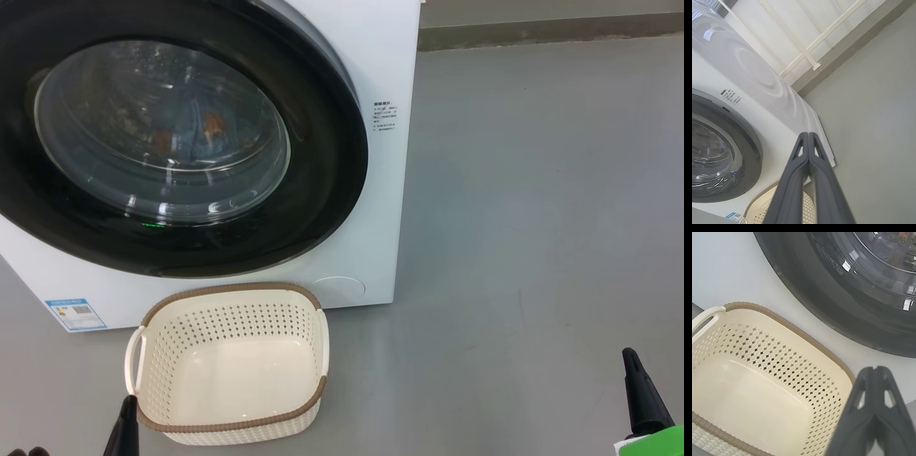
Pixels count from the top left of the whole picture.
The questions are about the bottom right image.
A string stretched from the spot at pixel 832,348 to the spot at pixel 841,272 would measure 7.2 inches.
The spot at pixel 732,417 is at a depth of 20.6 inches.
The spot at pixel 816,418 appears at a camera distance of 21.9 inches.
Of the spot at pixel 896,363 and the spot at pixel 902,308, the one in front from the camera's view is the spot at pixel 902,308.
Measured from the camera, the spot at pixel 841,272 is 15.3 inches away.
